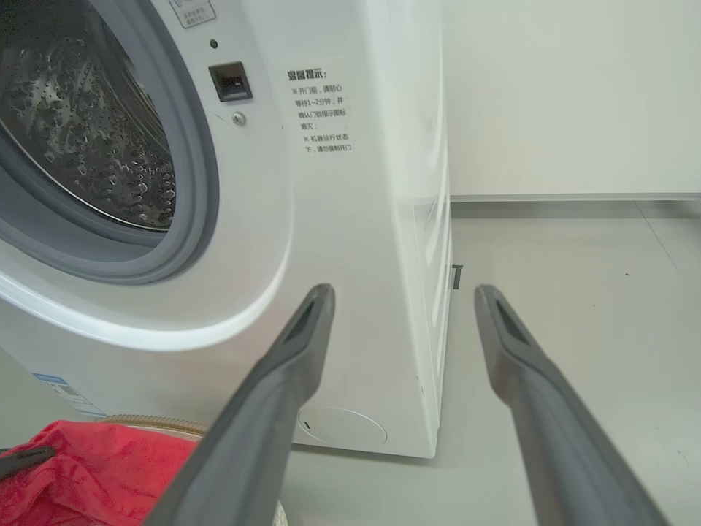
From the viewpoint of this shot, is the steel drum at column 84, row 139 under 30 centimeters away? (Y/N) N
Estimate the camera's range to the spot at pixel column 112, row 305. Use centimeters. 40.1 centimeters
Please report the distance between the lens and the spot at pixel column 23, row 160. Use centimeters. 39.8 centimeters
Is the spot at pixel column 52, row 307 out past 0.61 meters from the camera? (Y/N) N
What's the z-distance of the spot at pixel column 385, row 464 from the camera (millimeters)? 450 millimeters
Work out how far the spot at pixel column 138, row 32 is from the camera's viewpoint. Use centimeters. 20.9 centimeters
